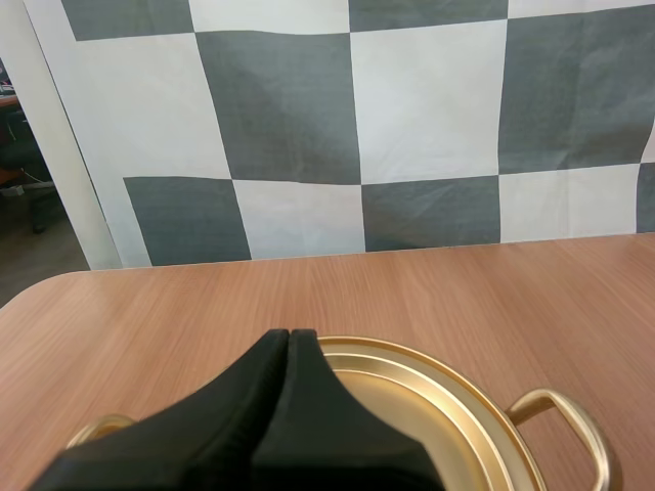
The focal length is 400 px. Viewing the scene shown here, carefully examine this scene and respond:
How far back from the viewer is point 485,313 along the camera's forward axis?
0.352 m

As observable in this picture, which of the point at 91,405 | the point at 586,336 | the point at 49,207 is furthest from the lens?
the point at 49,207

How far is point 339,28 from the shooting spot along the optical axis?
1.324 feet

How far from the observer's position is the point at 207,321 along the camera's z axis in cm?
37.3

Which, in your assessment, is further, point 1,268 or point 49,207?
point 49,207

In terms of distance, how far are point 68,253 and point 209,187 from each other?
213.4 centimetres

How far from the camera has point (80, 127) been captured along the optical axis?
1.582 ft

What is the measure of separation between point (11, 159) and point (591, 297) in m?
3.006

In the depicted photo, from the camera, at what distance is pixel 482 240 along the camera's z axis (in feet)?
1.513

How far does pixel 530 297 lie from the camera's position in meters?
0.368

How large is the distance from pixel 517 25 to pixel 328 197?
26.1 centimetres

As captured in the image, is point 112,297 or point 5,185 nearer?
point 112,297

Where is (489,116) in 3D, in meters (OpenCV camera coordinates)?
(0.167, -0.139, 0.427)

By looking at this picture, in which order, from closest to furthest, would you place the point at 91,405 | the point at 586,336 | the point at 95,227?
the point at 91,405 < the point at 586,336 < the point at 95,227

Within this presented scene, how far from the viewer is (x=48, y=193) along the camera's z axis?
2.743 metres

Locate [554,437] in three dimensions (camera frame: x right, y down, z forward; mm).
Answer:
(136, 119, 244)

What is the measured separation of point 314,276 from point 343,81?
209 mm

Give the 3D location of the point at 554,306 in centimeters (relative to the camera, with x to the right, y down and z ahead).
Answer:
(19.6, 5.5, 35.3)

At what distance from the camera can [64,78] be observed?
45.6cm

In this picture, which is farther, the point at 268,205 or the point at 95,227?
the point at 95,227

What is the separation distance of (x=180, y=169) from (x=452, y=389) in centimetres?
41.0

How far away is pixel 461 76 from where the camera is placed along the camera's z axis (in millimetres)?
414

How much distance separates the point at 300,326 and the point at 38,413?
0.678ft
